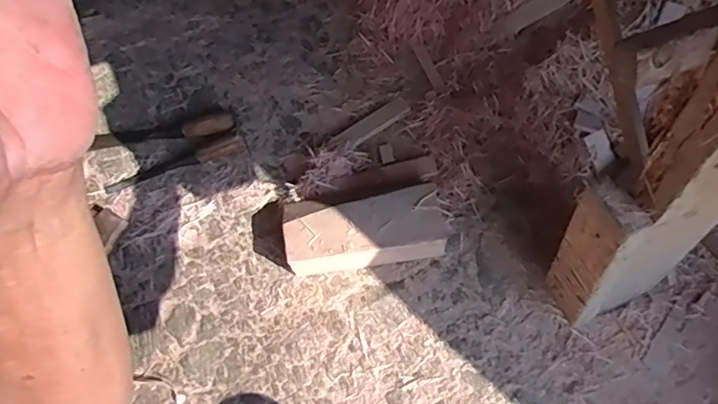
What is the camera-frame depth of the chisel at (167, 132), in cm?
97.7
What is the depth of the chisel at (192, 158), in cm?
93.2
